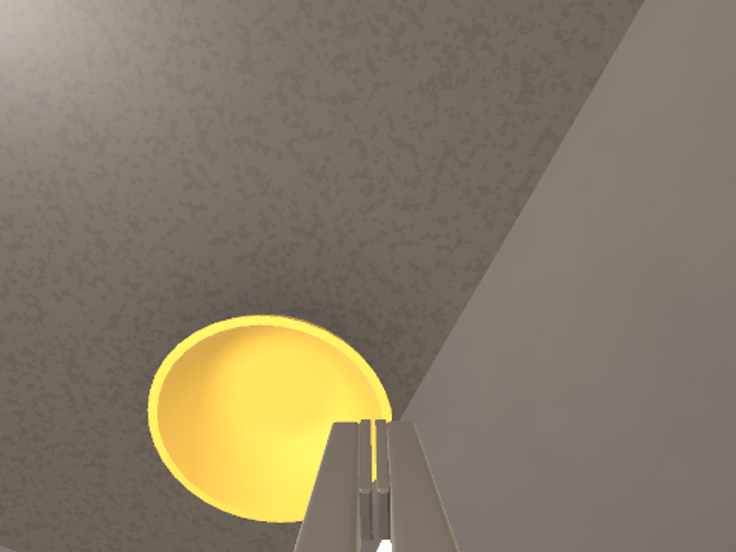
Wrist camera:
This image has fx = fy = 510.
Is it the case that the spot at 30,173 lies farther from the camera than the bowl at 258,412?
no
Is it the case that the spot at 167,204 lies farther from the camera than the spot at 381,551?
no
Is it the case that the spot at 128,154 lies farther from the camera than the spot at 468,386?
no
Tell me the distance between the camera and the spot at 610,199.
~16.6 cm
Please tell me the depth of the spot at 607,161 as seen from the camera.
~16.2 cm
